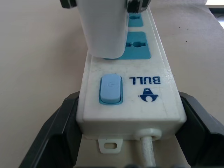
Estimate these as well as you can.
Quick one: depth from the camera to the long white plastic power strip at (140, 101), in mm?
Roughly 75 millimeters from the viewpoint.
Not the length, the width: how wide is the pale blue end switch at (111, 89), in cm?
I'd put it at 1.1 centimeters.
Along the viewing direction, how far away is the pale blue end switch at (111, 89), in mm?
Somewhere near 76 millimeters.
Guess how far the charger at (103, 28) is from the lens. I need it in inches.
About 2.8 inches.
